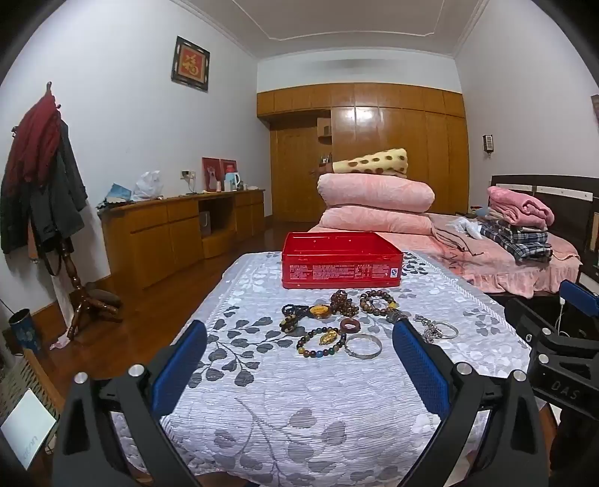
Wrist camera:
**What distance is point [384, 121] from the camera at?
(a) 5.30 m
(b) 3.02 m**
(b)

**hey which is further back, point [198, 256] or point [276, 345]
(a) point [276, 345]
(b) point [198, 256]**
(b)

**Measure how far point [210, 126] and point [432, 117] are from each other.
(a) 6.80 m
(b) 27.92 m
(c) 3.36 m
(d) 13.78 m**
(c)

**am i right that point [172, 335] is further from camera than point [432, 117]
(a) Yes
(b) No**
(b)

